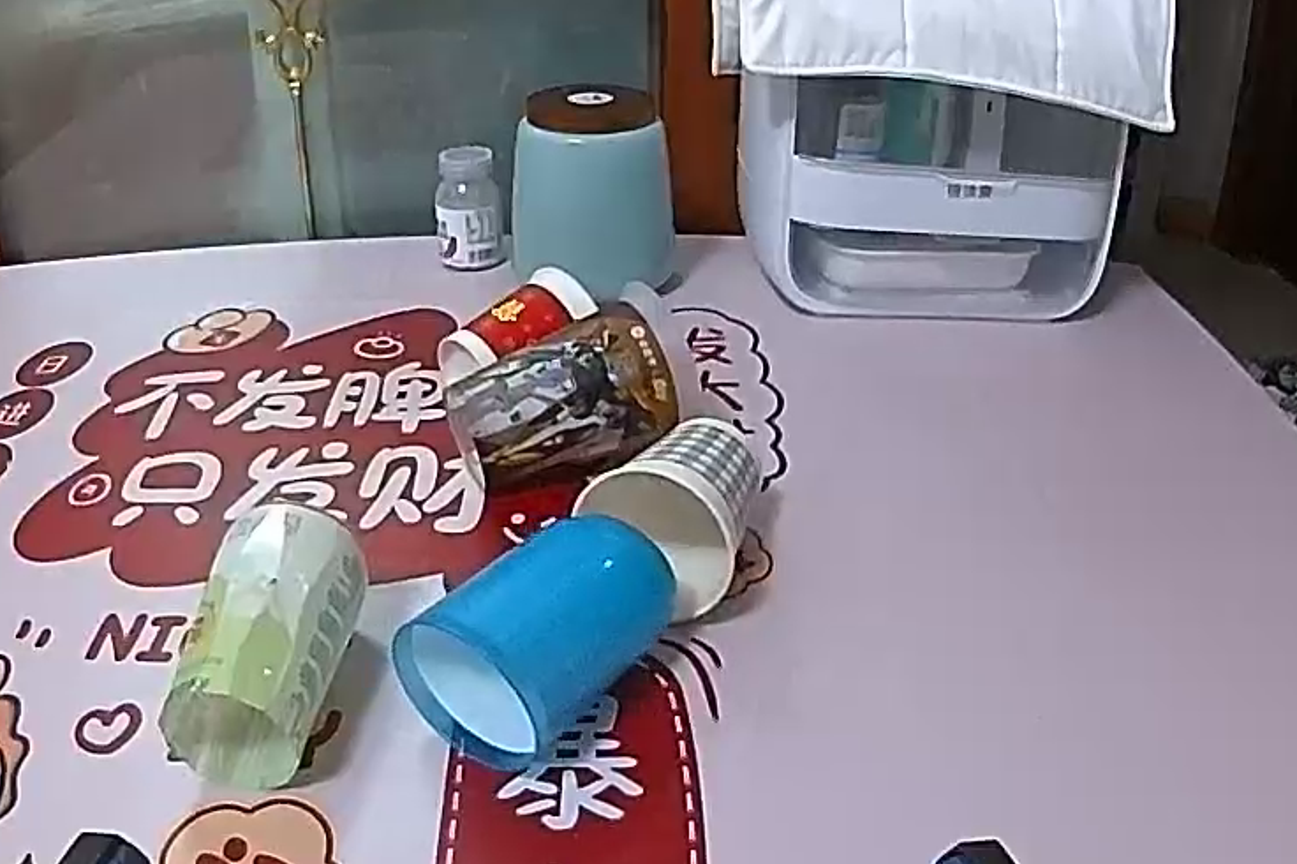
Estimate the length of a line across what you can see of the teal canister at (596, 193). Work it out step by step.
True size ≈ 10.5 cm
Opposite edges: (513, 193), (670, 193)
Size in pixels = 670 - 513 = 157 px
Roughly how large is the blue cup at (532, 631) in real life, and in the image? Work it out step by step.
True size ≈ 11.2 cm
Opposite edges: (435, 729), (633, 531)
Size in pixels = √((633 - 435)² + (729 - 531)²) = 280 px
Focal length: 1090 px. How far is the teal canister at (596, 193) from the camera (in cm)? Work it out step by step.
Depth = focal length × true size / size in pixels = 1090 × 10.5 / 157 = 72.9 cm
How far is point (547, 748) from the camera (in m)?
0.422
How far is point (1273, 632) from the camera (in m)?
0.456
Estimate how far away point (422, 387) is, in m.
0.649
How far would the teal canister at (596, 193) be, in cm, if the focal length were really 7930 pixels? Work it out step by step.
Depth = focal length × true size / size in pixels = 7930 × 10.5 / 157 = 530.4 cm
